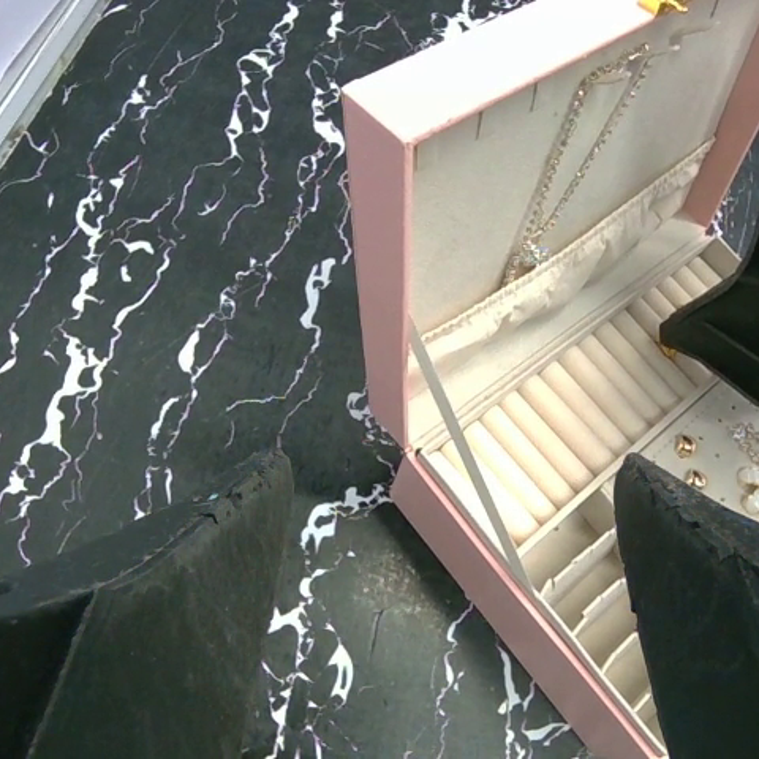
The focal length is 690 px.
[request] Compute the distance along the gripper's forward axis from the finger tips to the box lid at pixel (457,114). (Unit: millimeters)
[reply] 84 millimeters
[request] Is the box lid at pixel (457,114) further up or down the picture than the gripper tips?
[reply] up
